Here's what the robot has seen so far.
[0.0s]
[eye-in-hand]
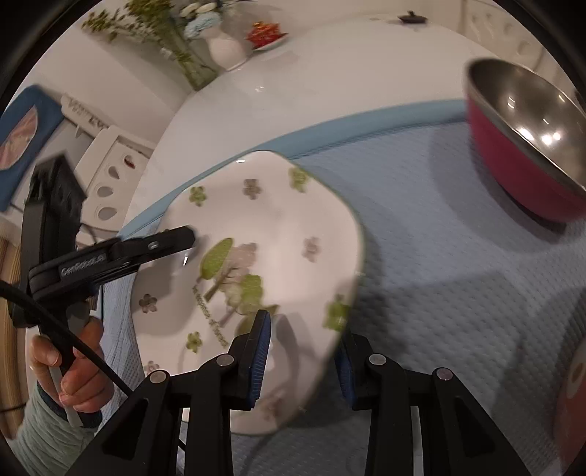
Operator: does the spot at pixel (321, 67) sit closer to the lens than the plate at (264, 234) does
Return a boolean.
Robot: False
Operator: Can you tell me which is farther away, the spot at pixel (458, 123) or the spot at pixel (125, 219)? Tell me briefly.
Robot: The spot at pixel (125, 219).
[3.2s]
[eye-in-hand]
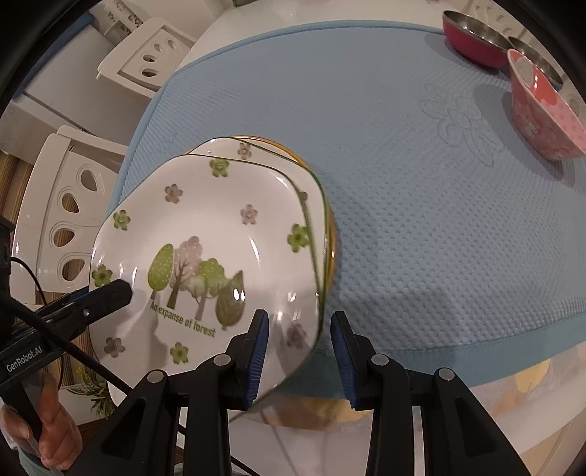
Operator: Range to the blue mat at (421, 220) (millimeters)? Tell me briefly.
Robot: Its depth is about 142mm.
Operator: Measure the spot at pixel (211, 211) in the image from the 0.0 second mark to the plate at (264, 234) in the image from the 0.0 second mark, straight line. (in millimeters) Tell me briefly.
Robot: It comes to 47mm.
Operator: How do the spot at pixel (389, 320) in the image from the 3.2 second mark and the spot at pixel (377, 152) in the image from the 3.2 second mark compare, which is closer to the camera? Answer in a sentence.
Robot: The closer one is the spot at pixel (389, 320) in the image from the 3.2 second mark.
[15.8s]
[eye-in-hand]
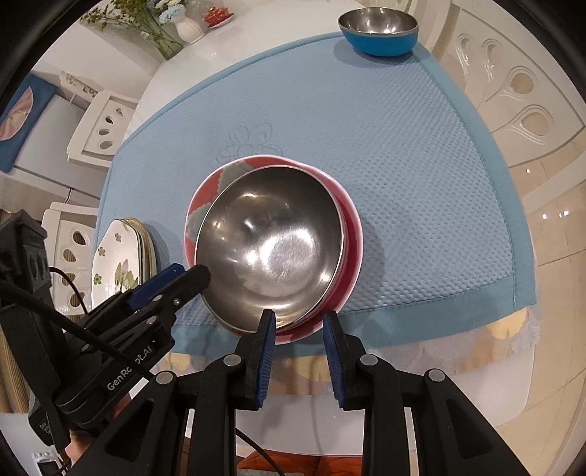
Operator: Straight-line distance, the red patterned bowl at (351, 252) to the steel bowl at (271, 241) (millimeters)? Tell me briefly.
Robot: approx 58mm
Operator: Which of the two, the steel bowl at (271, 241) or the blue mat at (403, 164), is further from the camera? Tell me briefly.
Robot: The blue mat.
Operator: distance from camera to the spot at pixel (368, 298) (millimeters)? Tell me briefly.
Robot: About 183mm.
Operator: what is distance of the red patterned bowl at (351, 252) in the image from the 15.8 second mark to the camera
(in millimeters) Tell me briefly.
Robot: Maybe 129mm.
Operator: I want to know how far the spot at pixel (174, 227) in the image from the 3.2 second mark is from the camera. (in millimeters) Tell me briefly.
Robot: Approximately 156mm.
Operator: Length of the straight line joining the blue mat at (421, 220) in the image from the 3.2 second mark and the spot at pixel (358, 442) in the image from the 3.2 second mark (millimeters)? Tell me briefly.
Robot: About 178mm.
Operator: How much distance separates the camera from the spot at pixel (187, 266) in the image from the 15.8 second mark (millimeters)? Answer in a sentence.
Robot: The camera is 255mm from the spot at pixel (187, 266) in the image from the 15.8 second mark.
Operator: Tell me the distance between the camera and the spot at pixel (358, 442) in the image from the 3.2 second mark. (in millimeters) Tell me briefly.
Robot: Estimated at 129mm.
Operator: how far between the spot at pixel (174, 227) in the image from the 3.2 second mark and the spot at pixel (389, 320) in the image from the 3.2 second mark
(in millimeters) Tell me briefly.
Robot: The distance is about 170mm.
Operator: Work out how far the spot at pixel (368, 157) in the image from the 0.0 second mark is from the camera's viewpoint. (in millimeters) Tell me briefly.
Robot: The depth is 143mm.
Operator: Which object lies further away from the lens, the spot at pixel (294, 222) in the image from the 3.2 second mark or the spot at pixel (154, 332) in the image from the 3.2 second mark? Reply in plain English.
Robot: the spot at pixel (154, 332) in the image from the 3.2 second mark
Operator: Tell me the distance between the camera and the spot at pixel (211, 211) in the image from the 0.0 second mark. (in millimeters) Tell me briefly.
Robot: Roughly 153mm from the viewpoint.
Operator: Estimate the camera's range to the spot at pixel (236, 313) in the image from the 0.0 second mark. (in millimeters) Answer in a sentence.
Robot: The camera is 140mm from the spot at pixel (236, 313) in the image from the 0.0 second mark.
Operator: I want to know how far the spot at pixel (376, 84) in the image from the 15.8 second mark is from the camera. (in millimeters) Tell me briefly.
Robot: I'd estimate 206mm.
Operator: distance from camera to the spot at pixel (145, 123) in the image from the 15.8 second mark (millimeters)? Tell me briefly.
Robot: Looks like 380mm.
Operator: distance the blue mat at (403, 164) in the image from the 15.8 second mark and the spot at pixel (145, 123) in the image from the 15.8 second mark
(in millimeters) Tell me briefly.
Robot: 557mm
